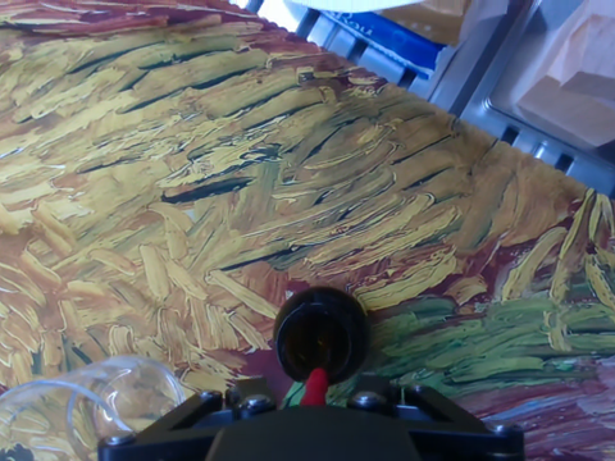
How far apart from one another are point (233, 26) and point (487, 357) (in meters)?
0.285

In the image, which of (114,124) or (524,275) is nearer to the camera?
(524,275)

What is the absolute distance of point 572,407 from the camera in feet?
1.229

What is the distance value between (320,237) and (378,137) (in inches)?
3.12

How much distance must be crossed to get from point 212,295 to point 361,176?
13.1cm

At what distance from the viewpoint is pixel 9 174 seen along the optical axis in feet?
1.360

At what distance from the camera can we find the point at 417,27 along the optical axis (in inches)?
13.61

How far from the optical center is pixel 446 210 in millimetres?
389

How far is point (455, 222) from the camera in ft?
1.272

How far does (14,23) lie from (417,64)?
0.941ft

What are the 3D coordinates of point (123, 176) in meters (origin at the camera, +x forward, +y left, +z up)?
(0.408, 0.128, 0.038)

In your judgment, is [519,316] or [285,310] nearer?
[285,310]

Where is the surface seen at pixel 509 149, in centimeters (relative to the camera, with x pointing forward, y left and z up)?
(38.7, -13.6, 5.5)

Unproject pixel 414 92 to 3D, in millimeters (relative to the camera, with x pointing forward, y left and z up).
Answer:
(394, -73, 94)

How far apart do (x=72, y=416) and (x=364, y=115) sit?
0.936 feet

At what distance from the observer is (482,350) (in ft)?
1.252

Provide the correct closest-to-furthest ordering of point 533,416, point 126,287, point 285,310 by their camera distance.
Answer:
point 285,310 → point 533,416 → point 126,287

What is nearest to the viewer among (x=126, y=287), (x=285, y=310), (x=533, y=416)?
(x=285, y=310)

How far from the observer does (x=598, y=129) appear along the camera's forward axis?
1.114ft

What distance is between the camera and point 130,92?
411 mm

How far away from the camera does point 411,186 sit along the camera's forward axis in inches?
15.41

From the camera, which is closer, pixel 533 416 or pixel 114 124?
pixel 533 416

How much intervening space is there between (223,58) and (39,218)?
0.171 m
